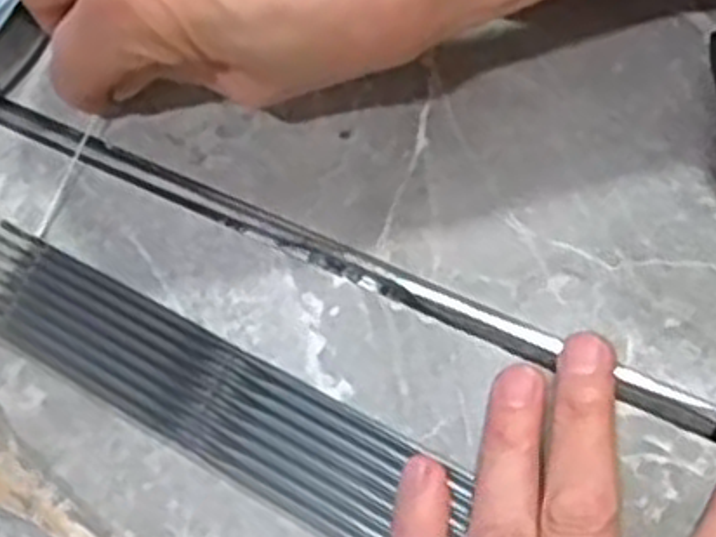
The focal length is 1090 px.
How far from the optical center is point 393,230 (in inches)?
12.66

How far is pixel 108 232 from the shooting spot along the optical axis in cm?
33.2

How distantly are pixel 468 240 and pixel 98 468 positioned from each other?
0.409ft

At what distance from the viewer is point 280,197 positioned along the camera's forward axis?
0.329 m

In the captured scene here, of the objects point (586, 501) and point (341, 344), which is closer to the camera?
point (586, 501)

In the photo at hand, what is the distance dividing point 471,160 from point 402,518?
10.7cm

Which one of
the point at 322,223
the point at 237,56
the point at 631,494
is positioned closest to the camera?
the point at 237,56

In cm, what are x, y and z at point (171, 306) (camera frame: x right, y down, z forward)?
(-5.5, 1.1, 32.4)

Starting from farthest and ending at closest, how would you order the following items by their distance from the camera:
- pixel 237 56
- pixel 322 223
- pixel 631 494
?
pixel 322 223 > pixel 631 494 > pixel 237 56

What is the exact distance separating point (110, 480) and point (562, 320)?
13.6cm

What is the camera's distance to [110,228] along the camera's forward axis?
33.2 centimetres

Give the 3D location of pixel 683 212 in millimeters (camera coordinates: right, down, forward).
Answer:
(95, -16, 313)

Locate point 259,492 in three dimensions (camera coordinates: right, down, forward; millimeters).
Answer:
(-27, 63, 308)

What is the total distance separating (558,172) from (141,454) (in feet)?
0.479

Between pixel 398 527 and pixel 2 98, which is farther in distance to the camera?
pixel 2 98

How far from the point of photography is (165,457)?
0.313 metres

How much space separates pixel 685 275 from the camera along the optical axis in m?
0.309

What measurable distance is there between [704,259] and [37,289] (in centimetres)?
19.7

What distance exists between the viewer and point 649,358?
0.304 meters

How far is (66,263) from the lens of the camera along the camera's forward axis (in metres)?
0.330

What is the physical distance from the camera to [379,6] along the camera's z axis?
0.848ft

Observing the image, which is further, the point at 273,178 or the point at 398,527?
the point at 273,178

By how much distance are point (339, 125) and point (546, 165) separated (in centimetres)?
6.4
